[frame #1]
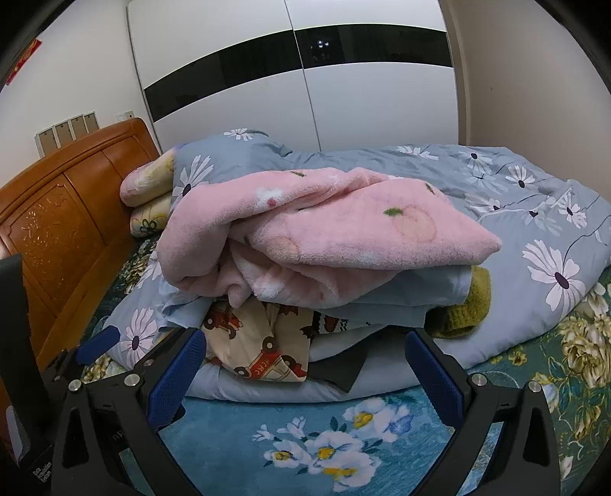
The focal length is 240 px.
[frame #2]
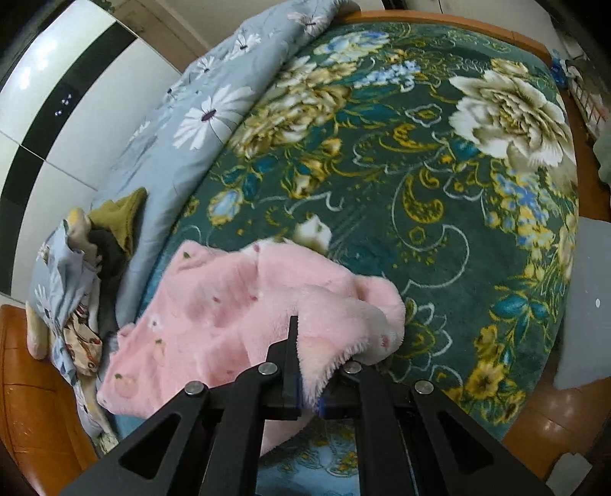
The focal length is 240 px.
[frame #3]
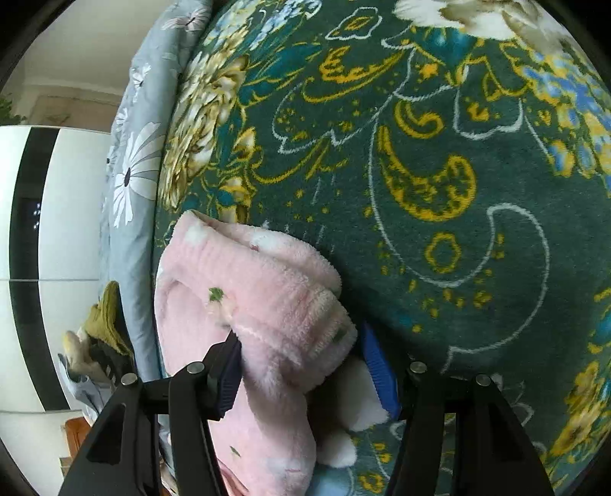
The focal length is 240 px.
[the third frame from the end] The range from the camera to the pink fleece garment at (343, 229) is 201 millimeters.
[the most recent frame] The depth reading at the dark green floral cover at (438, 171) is 90 millimeters.
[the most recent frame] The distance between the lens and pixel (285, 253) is 112 millimeters.
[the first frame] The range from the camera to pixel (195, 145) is 731 millimeters.
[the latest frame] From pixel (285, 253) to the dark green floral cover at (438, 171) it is 84 millimeters.
